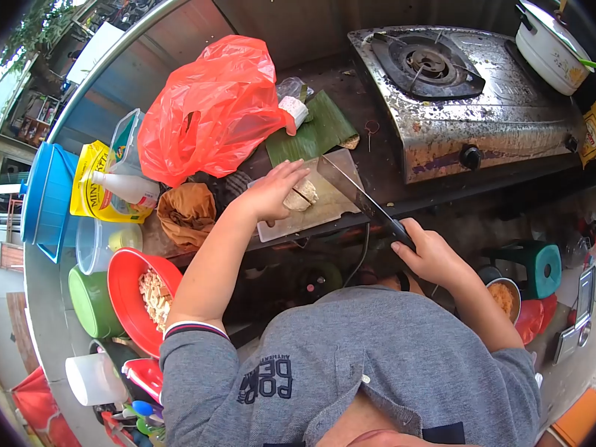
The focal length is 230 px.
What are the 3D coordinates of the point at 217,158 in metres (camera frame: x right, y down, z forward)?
(-0.123, -0.100, 0.327)

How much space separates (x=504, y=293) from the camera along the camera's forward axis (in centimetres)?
58.3

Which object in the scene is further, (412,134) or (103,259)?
(103,259)

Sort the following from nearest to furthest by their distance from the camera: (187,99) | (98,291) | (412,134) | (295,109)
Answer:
1. (187,99)
2. (412,134)
3. (295,109)
4. (98,291)

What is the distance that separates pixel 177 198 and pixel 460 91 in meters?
0.640

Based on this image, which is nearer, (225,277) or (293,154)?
(225,277)

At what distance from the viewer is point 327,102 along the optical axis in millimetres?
474

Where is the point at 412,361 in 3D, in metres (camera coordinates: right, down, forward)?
(0.112, 0.135, 0.175)

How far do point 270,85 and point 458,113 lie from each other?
32.4 centimetres

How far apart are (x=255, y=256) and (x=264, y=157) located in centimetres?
93.4

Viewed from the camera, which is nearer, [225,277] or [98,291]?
[225,277]

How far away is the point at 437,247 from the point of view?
272 millimetres

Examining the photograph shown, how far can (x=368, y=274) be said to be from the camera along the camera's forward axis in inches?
46.21

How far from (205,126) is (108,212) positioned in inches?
18.63

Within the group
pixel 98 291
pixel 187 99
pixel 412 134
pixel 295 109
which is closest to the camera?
pixel 187 99

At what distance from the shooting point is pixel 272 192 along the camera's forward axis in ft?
1.238

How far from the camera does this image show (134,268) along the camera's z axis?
1.892ft

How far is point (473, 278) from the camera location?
0.245 metres

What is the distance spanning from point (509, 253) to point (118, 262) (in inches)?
79.41

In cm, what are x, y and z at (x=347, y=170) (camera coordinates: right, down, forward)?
(10.0, -10.9, 45.2)

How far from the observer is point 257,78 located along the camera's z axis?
0.263 metres

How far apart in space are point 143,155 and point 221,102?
0.151 metres

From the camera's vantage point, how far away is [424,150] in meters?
0.325
